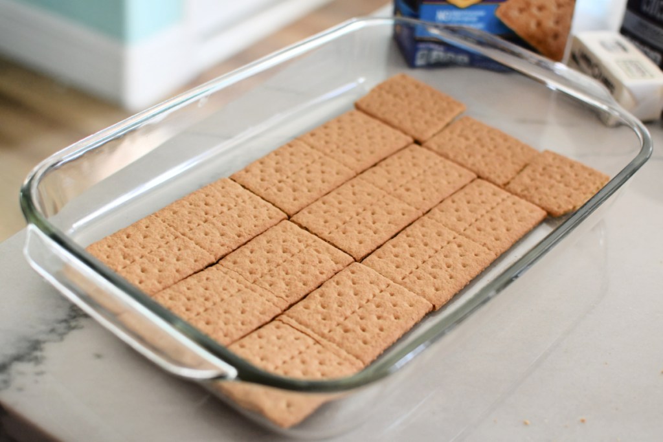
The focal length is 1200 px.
Along the viewing direction, how far away is the graham cracker near (358, 312)?
[A] 1079 mm
[B] 686 mm
[B]
If you stretched a string from the graham cracker near (358, 312) straight to the surface at (513, 90), how long would it be?
[A] 174 mm
[B] 288 mm
[C] 476 mm
[B]
Depth reading at the surface at (322, 61)?
[A] 900 mm
[B] 1751 mm
[A]
What's the range from the camera to the rectangular cracker near (253, 282)?
[A] 702 mm
[B] 1374 mm
[A]
Estimate how far from the lens the surface at (513, 90) is.
[A] 900 mm
[B] 495 mm
[A]
Depth of the surface at (600, 140) from the viewer?
[A] 560 mm
[B] 847 mm
[B]
If I drew a straight line from the surface at (269, 114) to the rectangular cracker near (253, 282), how long would it be?
[A] 113 mm
[B] 190 mm
[B]
